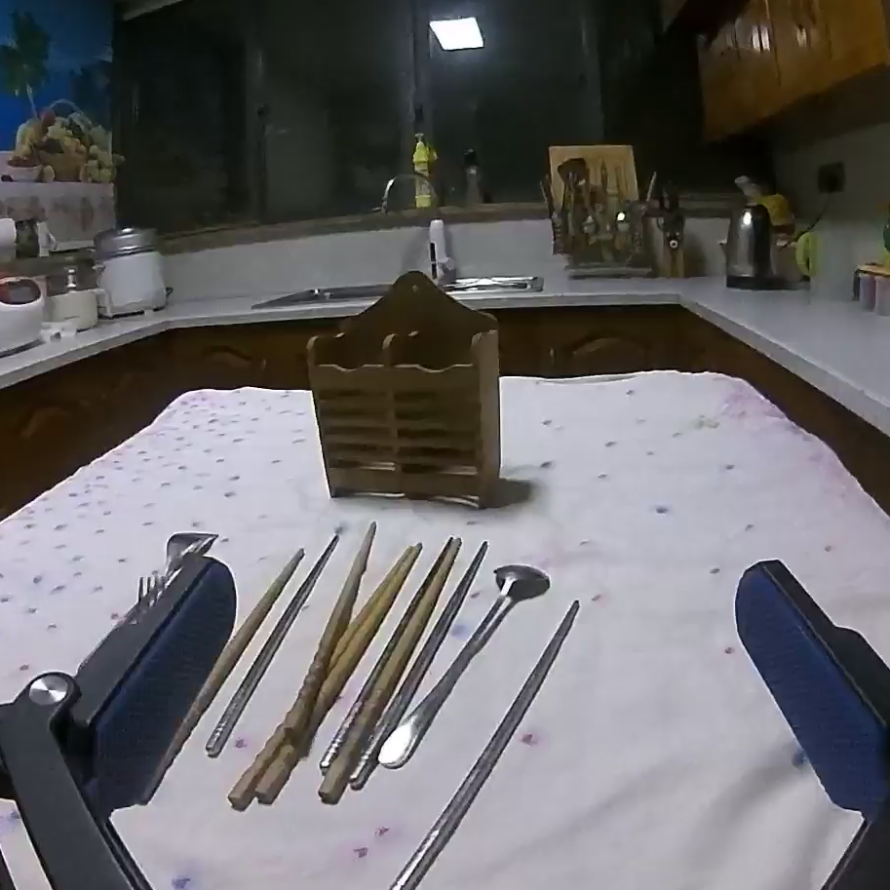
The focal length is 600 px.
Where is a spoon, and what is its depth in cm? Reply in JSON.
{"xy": [521, 583], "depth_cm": 37.2}
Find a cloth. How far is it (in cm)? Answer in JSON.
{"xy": [651, 834], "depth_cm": 17.9}
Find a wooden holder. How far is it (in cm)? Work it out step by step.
Pixel: (407, 403)
Edges: (404, 275), (404, 494)
Size in pixels = 494 - 275 = 219 px
Actual size ≈ 19.3 cm
Depth = focal length × actual size / size in pixels = 600 × 19.3 / 219 = 52.9 cm
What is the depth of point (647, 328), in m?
1.493
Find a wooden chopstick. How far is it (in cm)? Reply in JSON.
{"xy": [391, 667], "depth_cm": 29.6}
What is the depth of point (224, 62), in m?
2.103
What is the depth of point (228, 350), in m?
1.610
